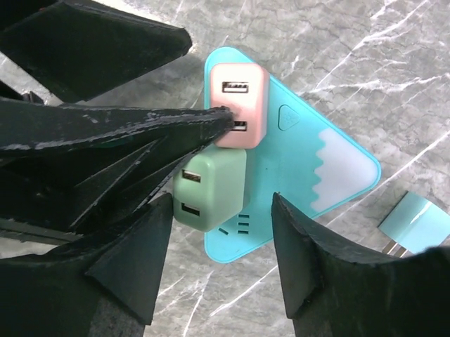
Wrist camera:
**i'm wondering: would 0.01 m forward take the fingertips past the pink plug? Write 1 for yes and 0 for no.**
0

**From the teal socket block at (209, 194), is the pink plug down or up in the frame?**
up

